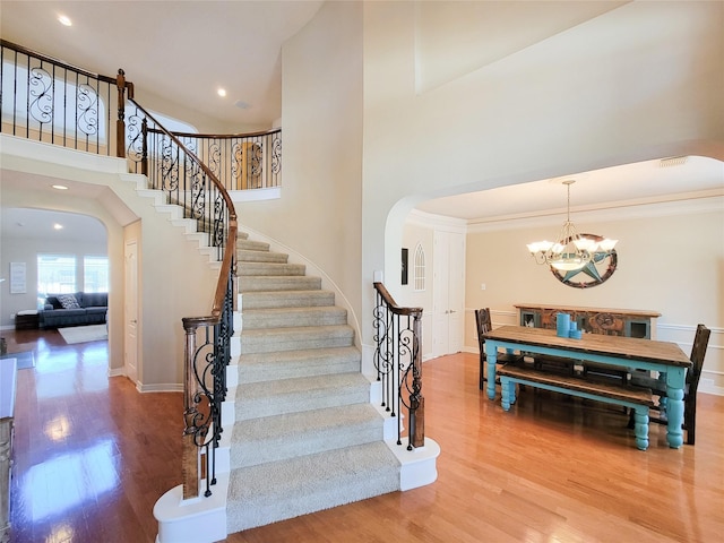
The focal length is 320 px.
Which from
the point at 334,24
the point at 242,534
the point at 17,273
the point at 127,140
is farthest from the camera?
the point at 17,273

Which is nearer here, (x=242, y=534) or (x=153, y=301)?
(x=242, y=534)

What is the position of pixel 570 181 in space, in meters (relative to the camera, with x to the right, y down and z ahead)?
(2.51, -1.08, 3.82)

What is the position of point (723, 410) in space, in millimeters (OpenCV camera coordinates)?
(4247, 1629, 3744)

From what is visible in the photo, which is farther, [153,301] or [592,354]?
[153,301]

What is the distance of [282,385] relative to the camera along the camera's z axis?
2766 mm

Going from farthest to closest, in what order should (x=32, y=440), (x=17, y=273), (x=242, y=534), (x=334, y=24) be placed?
1. (x=17, y=273)
2. (x=334, y=24)
3. (x=32, y=440)
4. (x=242, y=534)

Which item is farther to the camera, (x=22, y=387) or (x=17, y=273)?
(x=17, y=273)

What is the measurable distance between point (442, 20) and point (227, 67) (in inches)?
157

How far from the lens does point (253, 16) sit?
14.3 feet

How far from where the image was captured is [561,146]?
2.28m

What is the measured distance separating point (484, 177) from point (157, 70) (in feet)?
19.6

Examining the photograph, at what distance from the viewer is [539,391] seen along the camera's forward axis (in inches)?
170

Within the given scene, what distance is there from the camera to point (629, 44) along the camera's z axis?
2031 millimetres

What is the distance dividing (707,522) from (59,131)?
9.43 metres

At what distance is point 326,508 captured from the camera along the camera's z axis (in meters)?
2.12

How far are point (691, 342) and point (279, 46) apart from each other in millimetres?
7437

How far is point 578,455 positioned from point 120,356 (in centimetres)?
613

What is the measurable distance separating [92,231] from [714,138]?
13.0 m

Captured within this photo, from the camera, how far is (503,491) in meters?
2.31

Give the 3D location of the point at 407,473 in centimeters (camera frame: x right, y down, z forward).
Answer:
(33, 147, 232)

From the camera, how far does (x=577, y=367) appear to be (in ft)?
14.6

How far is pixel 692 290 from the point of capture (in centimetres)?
446
